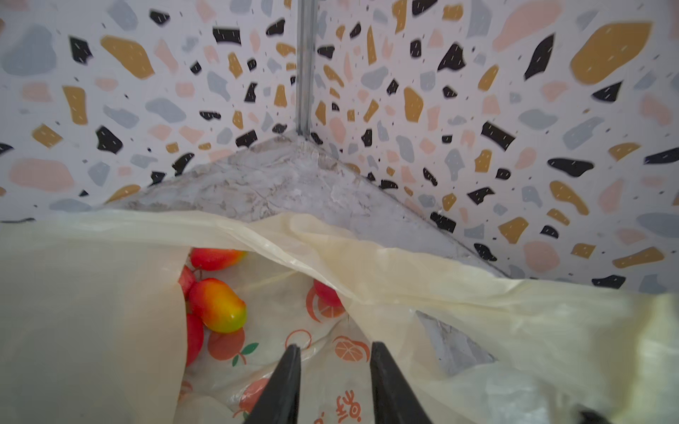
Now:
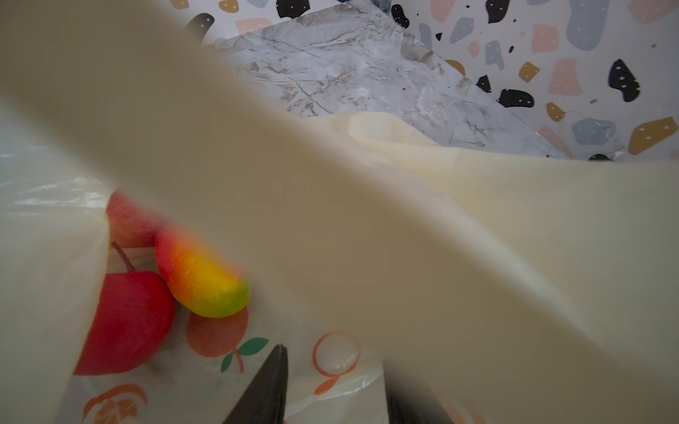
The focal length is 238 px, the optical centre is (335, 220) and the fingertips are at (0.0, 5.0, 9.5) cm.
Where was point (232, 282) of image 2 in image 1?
[238, 310]
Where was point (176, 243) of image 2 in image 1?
[206, 292]
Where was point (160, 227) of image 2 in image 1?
[192, 285]
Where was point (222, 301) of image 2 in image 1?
[234, 320]
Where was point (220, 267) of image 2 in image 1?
[233, 300]
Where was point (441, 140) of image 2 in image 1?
[346, 216]
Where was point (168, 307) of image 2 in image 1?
[200, 333]
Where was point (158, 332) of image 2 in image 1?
[195, 349]
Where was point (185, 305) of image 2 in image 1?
[211, 328]
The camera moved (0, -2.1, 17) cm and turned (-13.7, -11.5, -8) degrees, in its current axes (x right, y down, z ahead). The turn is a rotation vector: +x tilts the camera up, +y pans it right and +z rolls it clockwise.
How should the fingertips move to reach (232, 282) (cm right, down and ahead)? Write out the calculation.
In image 1: (238, 310)
Lens distortion: small
Corrected for the turn = (238, 310) rotated by (13.7, 11.5, 8) degrees = (287, 237)
Shift in x = 287 − 232 = 55 px
Pixels from centre = 287 − 335 = -48 px
Depth = (focal length × move right − pixels from centre × move ahead) ÷ shift = (238 × 0 − (-48) × 17) ÷ 55 = (0 − (-816)) ÷ 55 = 816 ÷ 55 = 14.8 cm
Right of the camera ≈ -6.4 cm
Down from the camera ≈ 3.6 cm
Offset = (right, down, depth) − fingertips = (-6.4, 3.6, 14.8) − (0.0, 5.0, 9.5) = (-6.4, -1.4, 5.3) cm
Would the fingertips close on that exact spot? no
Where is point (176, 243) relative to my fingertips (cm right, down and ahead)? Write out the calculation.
In image 1: (206, 292)
Lens distortion: small
Corrected for the turn = (206, 292) rotated by (13.7, 11.5, 8) degrees = (262, 216)
Shift in x = 262 − 176 = 86 px
Pixels from centre = 262 − 335 = -73 px
Depth = (focal length × move right − pixels from centre × move ahead) ÷ shift = (238 × 0 − (-73) × 17) ÷ 86 = (0 − (-1241)) ÷ 86 = 1241 ÷ 86 = 14.4 cm
Right of the camera = (x − centre x) × depth ÷ focal length = (176 − 335) × 14.4 ÷ 238 = -9.6 cm
Down from the camera = (y − centre y) × depth ÷ focal length = (243 − 220) × 14.4 ÷ 238 = 1.4 cm
Offset = (right, down, depth) − fingertips = (-9.6, 1.4, 14.4) − (0.0, 5.0, 9.5) = (-9.6, -3.6, 4.9) cm
Would the fingertips close on that exact spot? no
